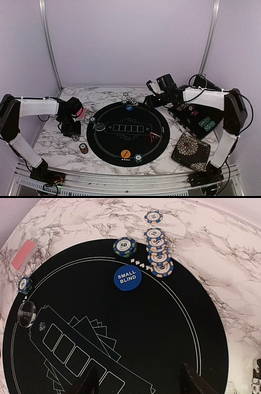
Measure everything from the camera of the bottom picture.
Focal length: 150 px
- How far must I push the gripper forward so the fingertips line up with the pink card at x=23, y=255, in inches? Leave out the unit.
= 11.2
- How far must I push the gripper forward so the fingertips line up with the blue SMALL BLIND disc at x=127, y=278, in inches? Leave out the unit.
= 7.3
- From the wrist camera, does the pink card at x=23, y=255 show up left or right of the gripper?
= left
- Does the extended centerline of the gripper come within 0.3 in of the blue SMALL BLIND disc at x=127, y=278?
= no
